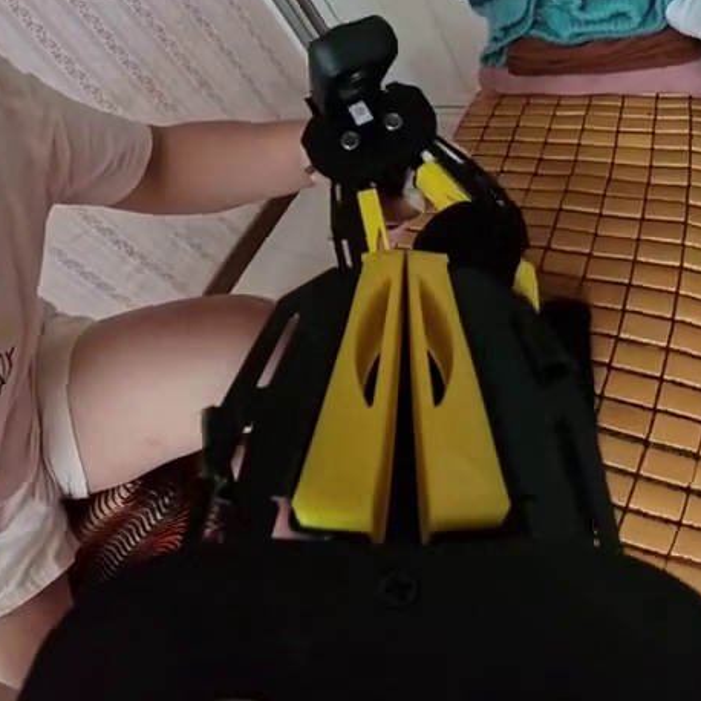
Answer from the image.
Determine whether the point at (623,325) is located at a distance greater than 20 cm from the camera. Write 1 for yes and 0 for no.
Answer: 1
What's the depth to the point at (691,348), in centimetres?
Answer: 25.6 cm.
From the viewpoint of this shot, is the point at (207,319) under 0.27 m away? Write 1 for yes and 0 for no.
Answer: 0
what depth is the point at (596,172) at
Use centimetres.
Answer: 34.8 cm.
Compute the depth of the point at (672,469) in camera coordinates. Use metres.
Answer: 0.239 m.
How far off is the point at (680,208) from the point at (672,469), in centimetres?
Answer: 22.3 cm.
